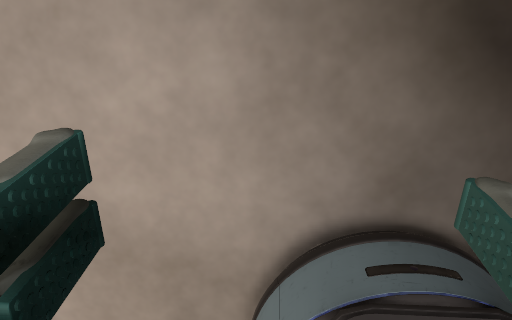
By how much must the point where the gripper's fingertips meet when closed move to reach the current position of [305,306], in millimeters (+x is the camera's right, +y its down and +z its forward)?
(69, 209, 466)

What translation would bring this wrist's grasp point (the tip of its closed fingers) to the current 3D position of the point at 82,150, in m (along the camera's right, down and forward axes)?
(-0.060, -0.015, -0.007)

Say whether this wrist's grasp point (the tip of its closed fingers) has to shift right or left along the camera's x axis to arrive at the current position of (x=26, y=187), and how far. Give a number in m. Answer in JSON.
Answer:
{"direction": "left", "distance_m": 0.063}

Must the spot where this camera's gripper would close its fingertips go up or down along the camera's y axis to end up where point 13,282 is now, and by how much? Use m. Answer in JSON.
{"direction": "down", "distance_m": 0.019}

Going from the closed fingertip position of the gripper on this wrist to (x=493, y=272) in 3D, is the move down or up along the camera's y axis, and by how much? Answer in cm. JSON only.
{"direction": "down", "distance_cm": 1.9}

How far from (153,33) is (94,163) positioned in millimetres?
269

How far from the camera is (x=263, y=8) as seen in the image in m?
0.643

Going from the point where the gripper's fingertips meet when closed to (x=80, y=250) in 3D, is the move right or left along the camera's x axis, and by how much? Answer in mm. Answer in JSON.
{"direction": "left", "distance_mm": 61}

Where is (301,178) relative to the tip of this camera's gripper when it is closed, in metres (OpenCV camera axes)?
(0.079, 0.023, 0.603)

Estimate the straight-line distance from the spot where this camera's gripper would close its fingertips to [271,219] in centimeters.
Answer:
64.2

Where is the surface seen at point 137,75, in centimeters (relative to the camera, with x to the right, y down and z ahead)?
(-20.6, -14.7, 69.0)

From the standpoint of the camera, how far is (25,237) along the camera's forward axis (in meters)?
0.098

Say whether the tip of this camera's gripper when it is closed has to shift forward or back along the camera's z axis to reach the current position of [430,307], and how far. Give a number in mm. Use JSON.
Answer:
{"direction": "forward", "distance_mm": 385}

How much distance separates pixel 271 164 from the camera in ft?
2.393

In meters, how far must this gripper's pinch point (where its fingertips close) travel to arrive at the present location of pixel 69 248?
0.065

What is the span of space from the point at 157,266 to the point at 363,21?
0.606 metres

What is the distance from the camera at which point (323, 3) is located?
63.6 cm

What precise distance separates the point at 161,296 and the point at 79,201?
2.526 ft

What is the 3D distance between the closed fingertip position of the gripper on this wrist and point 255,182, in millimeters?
611

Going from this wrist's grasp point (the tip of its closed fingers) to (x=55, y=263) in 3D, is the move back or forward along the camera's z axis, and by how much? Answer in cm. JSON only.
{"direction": "back", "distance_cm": 2.0}
